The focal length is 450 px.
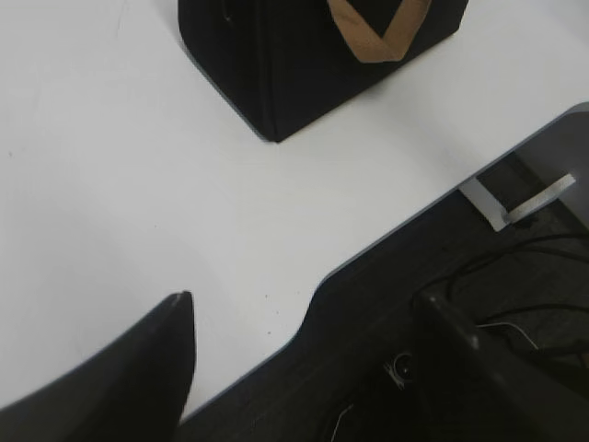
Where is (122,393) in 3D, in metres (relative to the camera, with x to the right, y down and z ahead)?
(-0.029, 0.031, 0.076)

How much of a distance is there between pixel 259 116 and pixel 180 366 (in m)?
0.28

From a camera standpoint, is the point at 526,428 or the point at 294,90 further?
the point at 294,90

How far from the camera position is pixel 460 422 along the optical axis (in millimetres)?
91

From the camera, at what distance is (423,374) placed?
0.363ft

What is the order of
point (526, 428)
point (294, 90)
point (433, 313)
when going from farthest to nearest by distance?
1. point (294, 90)
2. point (433, 313)
3. point (526, 428)

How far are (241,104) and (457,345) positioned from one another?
32.6 cm

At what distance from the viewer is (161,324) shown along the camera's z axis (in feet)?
0.32

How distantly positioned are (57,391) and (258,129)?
1.061ft

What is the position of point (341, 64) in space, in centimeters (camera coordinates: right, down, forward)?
(3.6, -11.7, 37.1)

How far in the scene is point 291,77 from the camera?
0.34 metres

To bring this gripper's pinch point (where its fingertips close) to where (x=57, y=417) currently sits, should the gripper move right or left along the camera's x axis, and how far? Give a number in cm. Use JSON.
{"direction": "left", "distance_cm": 3.7}

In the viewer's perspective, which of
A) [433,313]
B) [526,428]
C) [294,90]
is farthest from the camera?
[294,90]

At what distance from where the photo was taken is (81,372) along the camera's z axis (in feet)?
0.26

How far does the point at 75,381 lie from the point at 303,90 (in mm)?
312

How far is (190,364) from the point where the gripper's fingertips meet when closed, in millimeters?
30

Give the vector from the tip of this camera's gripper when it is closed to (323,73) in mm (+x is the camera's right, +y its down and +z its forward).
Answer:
(19, -140, 241)

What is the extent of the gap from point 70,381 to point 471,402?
0.07m

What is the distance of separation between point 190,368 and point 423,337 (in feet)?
0.19

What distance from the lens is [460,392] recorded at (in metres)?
0.09

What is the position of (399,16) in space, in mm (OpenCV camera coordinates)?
(82, -154, 366)

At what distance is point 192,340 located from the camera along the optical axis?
0.12 m

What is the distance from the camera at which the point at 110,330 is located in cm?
30.0

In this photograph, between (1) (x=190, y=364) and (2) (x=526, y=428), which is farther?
(1) (x=190, y=364)

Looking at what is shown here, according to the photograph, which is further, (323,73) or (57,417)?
(323,73)

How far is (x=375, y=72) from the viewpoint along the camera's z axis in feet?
1.35

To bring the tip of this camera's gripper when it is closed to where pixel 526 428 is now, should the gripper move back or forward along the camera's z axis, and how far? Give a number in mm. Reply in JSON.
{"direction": "back", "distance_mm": 55}
